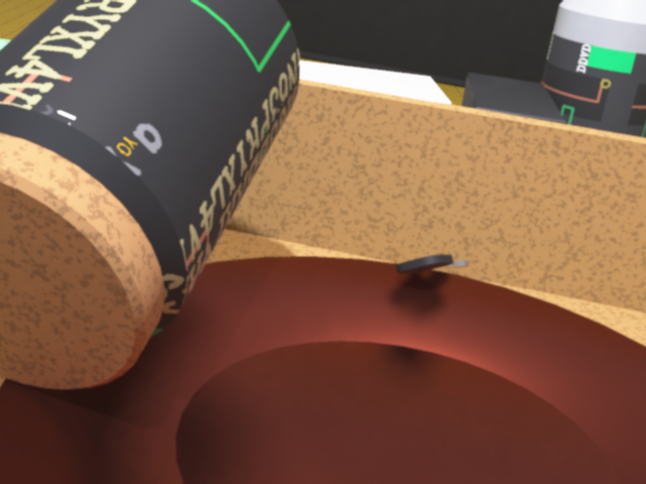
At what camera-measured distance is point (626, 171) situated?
36.0 centimetres

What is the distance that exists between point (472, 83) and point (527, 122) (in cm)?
12.8

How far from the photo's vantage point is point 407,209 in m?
0.383

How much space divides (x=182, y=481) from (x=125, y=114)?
9.5 centimetres

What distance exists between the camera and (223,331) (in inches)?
11.66

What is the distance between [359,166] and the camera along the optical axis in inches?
14.99

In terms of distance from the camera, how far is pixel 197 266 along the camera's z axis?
232mm

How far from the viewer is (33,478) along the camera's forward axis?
0.206 metres

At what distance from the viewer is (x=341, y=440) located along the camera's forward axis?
25.5cm

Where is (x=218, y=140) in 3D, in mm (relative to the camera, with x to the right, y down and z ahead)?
(-28, -27, 238)

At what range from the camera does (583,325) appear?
12.76 inches

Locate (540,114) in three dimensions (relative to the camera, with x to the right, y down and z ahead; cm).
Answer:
(10.6, -6.2, 43.2)

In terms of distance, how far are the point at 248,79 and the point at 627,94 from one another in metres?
0.297

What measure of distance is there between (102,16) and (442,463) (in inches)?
6.12
